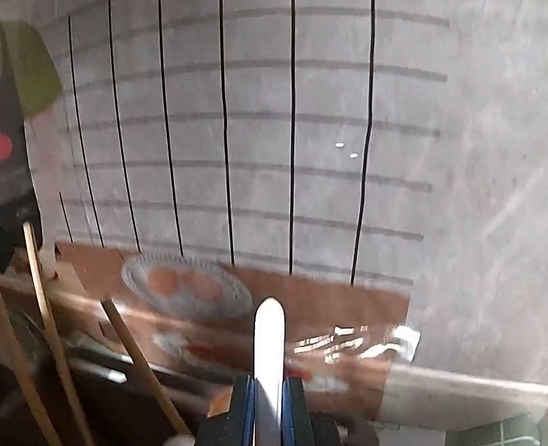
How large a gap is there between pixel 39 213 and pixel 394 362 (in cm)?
33.2

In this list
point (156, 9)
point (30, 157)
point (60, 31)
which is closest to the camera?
point (156, 9)

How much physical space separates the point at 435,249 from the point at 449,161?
2.07 inches

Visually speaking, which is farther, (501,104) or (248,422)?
(501,104)

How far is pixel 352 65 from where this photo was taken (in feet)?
0.561

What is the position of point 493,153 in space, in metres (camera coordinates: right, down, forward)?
(0.115, -0.042, 0.163)

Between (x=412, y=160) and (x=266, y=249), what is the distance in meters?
0.106

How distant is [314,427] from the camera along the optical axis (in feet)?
0.288

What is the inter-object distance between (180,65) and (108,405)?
7.81 inches

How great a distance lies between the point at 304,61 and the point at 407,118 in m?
0.060

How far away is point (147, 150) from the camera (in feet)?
0.747

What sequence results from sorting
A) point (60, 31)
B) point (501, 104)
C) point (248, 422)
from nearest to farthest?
point (248, 422) → point (501, 104) → point (60, 31)

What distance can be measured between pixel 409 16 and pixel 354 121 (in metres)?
0.067

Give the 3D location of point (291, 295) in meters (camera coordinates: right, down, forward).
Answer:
(0.012, 0.048, 0.238)

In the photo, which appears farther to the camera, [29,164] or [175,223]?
[29,164]

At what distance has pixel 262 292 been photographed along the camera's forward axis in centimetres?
24.4

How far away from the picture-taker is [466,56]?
0.490 feet

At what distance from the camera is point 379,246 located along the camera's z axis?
20.5 cm

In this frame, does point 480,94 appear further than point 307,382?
No

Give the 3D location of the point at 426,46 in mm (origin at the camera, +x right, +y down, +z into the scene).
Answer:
(75, -93, 155)

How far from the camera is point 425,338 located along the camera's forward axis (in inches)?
8.54

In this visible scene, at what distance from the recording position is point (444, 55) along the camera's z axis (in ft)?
0.502

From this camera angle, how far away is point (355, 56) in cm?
16.9
